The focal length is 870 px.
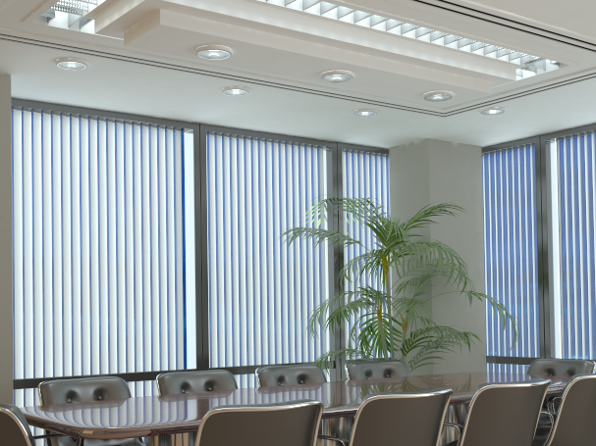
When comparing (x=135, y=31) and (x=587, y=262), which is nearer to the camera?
(x=135, y=31)

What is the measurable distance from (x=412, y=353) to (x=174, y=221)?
2.85 meters

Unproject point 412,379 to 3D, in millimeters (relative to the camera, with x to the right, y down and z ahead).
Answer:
(873, 1194, 6498)

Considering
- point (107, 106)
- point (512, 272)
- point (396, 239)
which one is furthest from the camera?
point (512, 272)

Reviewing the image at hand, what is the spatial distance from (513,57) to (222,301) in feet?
11.6

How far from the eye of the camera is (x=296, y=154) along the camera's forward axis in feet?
29.0

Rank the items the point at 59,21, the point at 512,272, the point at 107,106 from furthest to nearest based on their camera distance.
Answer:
the point at 512,272 > the point at 107,106 > the point at 59,21

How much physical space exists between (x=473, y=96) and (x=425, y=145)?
2.47 metres

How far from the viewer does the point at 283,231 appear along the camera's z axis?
8654mm

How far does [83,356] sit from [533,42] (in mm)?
4361

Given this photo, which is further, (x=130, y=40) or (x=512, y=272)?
(x=512, y=272)

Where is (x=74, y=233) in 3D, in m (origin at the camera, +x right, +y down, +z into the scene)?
(-1.89, 0.10, 7.37)

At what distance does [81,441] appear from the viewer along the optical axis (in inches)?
191

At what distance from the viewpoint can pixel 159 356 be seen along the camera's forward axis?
25.5 ft

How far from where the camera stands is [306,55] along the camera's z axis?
213 inches

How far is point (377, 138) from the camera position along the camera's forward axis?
350 inches

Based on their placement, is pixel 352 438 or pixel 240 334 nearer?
pixel 352 438

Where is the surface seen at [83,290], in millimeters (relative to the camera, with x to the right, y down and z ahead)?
(-1818, 579, 7370)

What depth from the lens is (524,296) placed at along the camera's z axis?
9.03 meters

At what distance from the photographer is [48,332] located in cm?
716

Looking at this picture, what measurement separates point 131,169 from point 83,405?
314 centimetres

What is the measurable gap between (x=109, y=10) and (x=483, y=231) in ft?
18.4

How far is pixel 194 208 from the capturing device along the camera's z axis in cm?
797
